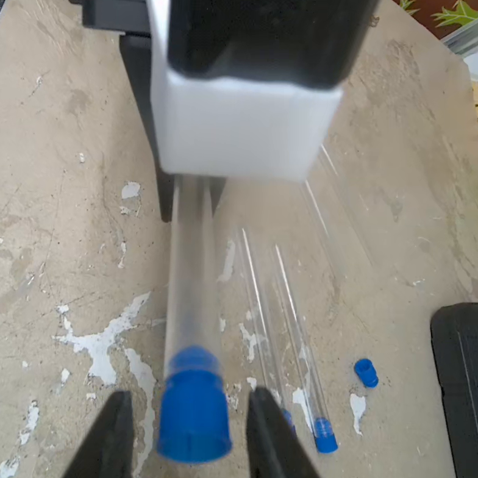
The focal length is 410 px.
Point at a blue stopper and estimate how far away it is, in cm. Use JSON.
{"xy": [193, 408], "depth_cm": 9.2}
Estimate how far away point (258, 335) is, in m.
0.34
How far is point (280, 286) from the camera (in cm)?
36.3
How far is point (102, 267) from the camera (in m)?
0.28
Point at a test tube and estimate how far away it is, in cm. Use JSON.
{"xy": [303, 355], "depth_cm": 35.4}
